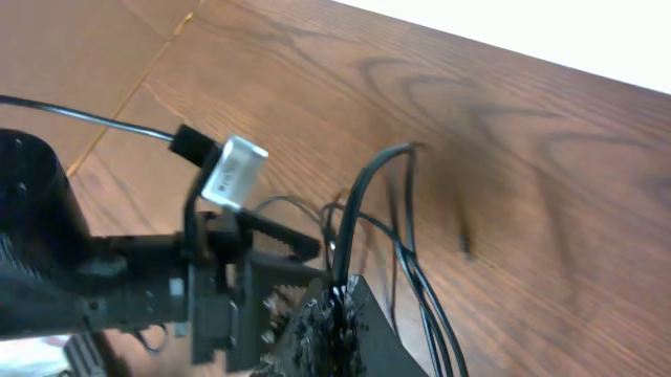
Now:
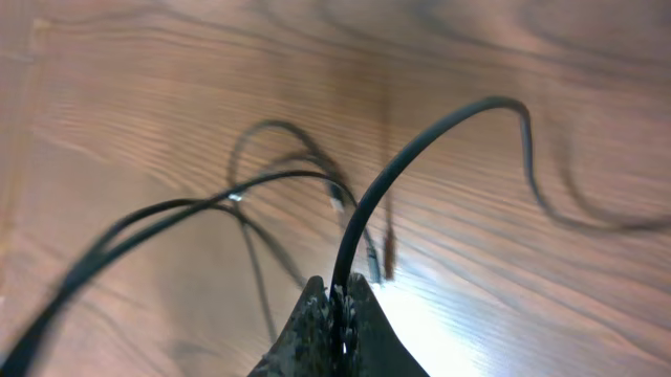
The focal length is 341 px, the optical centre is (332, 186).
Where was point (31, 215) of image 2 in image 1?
[113, 149]
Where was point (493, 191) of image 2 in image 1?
[483, 254]
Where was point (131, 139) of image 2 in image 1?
[224, 123]
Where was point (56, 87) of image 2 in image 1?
[179, 64]
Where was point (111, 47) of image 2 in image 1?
[237, 53]
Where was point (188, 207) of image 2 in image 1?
hidden
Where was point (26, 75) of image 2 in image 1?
[160, 47]
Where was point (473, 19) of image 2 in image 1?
[508, 134]
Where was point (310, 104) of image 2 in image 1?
[374, 148]
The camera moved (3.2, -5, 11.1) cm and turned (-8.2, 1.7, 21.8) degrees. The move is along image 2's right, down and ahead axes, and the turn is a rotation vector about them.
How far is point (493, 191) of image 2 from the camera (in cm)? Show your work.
Same point in image 1: (483, 254)
Lens distortion: small
Corrected for the turn = (483, 254) rotated by (8.2, -1.7, -21.8) degrees = (475, 147)
Shift in y = 147 - 191 = -44 px
Pixels from centre = 147 - 186 = -39 px
Depth = (focal length * move down - pixels from centre * move ahead) / shift = (341 * (-5) - (-39) * 11.1) / (-44) = (-1705 - (-432.9)) / (-44) = -1272.1 / (-44) = 28.9 cm
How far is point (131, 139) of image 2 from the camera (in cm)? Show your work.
Same point in image 1: (224, 123)
Lens distortion: small
Corrected for the turn = (224, 123) rotated by (8.2, -1.7, -21.8) degrees = (184, 120)
Shift in x = 184 - 131 = 53 px
Pixels from centre = 184 - 332 = -148 px
Depth = (focal length * move right - pixels from centre * move ahead) / shift = (341 * 3.2 - (-148) * 11.1) / 53 = (1091.2 - (-1642.8)) / 53 = 2734 / 53 = 51.6 cm
